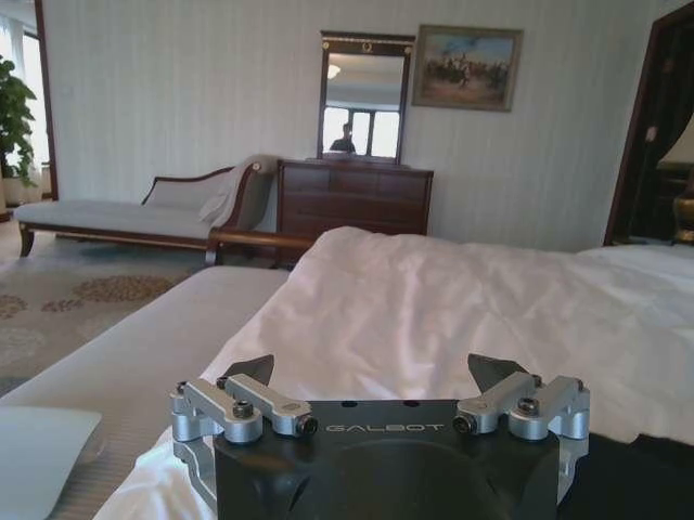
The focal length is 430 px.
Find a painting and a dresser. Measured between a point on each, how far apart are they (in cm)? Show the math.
Painting: at (466, 69), depth ≈ 338.3 cm
Dresser: at (323, 195), depth ≈ 322.2 cm
Gap across the image ≈ 152.7 cm
Depth gap = 338.3 − 322.2 = 16.1 cm
Straight-line distance = √(gap across the image² + depth gap²) = √(152.7² + 16.1²) = 153.5 cm
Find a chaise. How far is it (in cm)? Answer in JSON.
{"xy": [179, 213], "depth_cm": 333.6}
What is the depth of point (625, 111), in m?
3.39
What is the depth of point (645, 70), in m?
3.21
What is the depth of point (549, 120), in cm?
344.2
